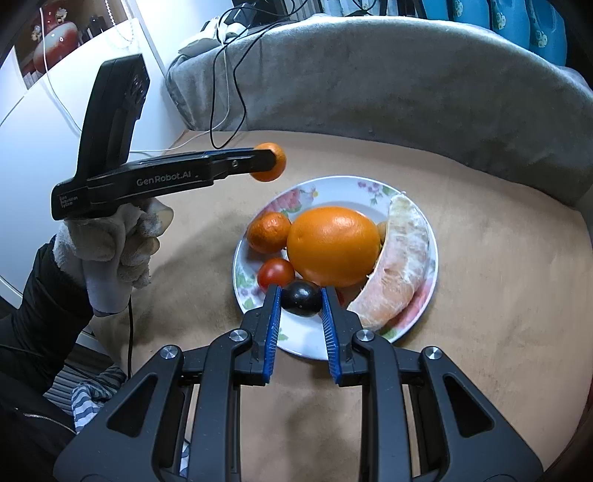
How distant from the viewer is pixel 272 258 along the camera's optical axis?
7.55 inches

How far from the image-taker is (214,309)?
0.21m

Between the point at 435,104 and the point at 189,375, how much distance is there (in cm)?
33.0

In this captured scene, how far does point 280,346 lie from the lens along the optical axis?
0.491ft

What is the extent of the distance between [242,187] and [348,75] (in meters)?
0.22

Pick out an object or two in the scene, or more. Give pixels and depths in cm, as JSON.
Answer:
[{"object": "red tomato", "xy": [276, 273], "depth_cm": 17.9}, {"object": "dark round fruit", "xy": [301, 297], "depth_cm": 11.4}, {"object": "peeled pomelo wedge", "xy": [398, 267], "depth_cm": 14.9}, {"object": "plate", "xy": [300, 345], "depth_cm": 15.1}]

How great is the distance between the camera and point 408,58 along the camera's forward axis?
182 millimetres

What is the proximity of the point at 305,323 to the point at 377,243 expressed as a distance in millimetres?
82

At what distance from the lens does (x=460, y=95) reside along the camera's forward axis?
0.18 m

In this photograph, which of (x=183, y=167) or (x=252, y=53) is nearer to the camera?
(x=183, y=167)

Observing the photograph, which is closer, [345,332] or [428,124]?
[345,332]

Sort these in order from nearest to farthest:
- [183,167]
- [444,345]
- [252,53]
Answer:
[183,167] < [444,345] < [252,53]

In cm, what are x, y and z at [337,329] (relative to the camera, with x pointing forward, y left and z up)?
(8.3, -1.5, -3.7)

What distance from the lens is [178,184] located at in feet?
0.37

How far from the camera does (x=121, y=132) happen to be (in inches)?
4.04

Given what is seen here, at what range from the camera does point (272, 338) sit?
82 millimetres

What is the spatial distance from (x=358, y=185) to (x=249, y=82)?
10.78 inches

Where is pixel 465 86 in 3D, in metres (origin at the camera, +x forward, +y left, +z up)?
(0.167, -0.192, 0.170)
